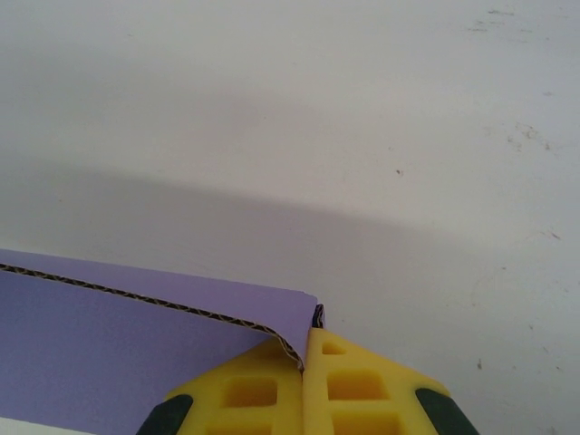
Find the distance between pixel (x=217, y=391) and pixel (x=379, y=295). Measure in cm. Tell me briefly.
Approximately 15.4 centimeters.

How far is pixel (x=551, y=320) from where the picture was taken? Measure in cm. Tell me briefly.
Approximately 19.4 centimeters.

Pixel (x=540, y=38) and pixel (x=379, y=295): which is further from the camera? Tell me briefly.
Pixel (x=540, y=38) is further away.

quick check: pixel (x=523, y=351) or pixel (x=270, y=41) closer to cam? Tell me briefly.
That's pixel (x=523, y=351).

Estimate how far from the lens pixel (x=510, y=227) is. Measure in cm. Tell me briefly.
That's 22.0 centimeters.

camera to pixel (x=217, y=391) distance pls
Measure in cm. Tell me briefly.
It's 6.7 centimeters away.

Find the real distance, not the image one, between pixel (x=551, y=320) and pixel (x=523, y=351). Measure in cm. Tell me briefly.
Somewhere around 2.5 centimeters.

